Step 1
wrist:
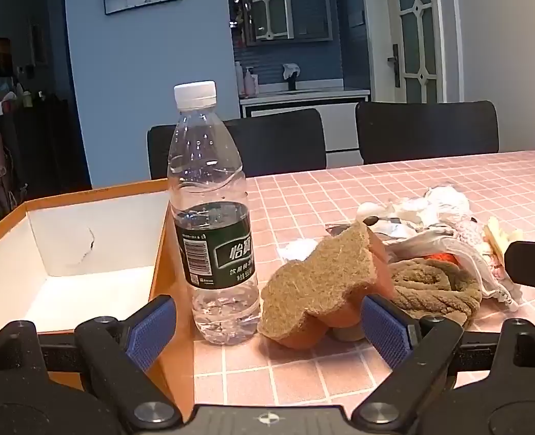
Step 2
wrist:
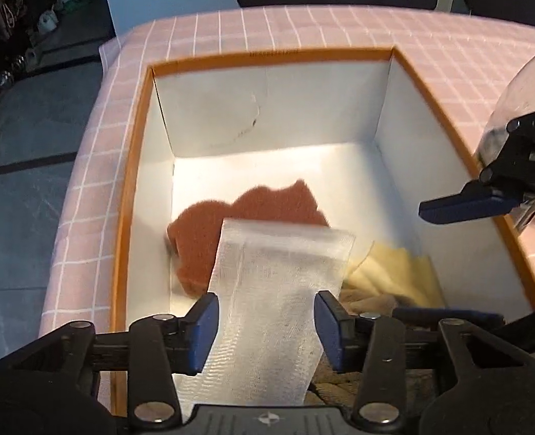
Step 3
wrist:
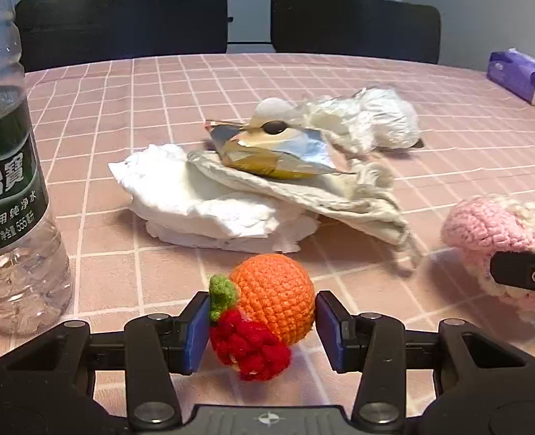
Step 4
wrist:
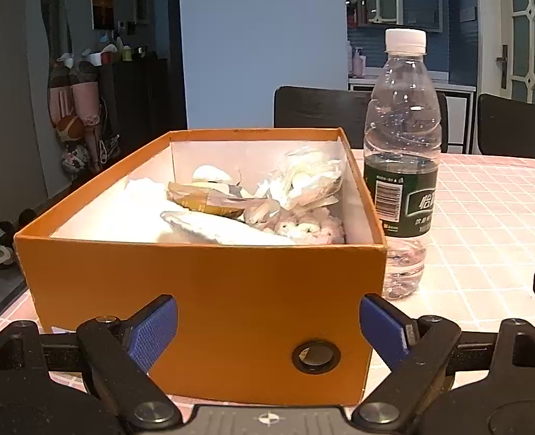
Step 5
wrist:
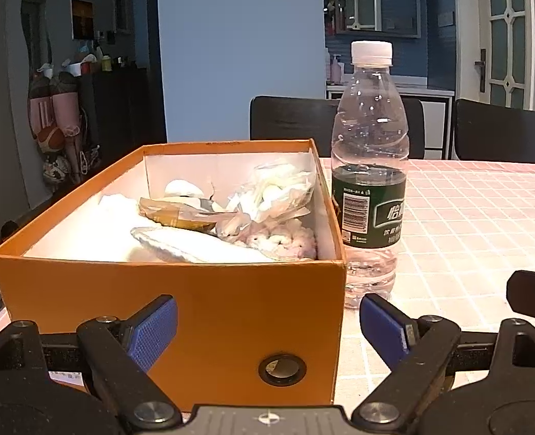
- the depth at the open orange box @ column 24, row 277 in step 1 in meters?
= 0.39
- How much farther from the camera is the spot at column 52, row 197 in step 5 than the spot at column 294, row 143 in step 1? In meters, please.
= 1.55
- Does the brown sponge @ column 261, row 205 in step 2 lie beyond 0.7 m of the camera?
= No.
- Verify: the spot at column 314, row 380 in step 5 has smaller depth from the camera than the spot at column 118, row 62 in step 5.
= Yes.
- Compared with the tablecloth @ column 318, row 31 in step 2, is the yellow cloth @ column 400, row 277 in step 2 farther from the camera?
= No.
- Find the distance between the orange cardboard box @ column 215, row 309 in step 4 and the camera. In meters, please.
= 0.19
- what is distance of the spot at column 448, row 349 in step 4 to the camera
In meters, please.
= 0.08
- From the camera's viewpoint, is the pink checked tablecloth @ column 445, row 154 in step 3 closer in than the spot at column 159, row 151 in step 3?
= No.
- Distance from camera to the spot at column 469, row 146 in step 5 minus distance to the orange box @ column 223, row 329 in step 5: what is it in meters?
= 0.65
